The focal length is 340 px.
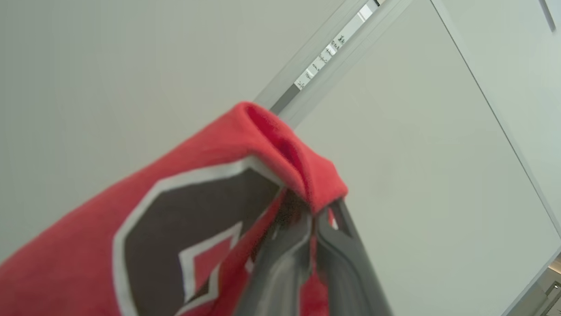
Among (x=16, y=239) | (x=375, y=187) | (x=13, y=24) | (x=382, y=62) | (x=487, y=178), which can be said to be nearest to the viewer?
(x=13, y=24)

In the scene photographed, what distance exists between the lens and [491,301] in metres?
0.96

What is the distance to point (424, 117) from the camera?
0.69 m

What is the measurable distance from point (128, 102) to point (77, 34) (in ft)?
0.35

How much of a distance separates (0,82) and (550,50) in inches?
41.48

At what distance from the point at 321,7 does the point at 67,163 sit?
46.6cm

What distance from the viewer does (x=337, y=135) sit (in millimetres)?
638

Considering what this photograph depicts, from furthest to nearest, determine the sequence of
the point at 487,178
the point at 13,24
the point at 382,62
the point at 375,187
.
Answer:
1. the point at 487,178
2. the point at 375,187
3. the point at 382,62
4. the point at 13,24

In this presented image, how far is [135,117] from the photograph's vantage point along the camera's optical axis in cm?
51.9

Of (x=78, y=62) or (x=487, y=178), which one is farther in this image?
(x=487, y=178)

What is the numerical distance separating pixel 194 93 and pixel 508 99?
2.308 feet

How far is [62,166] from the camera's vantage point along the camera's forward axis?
0.51 meters

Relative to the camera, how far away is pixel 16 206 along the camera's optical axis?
503mm

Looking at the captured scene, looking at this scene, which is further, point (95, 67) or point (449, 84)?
point (449, 84)

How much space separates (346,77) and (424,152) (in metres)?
0.26

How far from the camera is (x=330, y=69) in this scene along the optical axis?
0.60 m

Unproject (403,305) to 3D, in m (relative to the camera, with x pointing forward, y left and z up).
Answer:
(0.832, -0.312, -0.375)

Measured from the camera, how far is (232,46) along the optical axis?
1.735 ft

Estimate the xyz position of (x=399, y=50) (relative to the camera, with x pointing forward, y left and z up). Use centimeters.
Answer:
(62.9, -22.9, 20.6)

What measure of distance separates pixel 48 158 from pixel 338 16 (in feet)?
1.66

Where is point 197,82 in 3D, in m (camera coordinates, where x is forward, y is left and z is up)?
(0.530, 0.129, 0.118)

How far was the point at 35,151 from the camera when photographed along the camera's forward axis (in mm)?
490
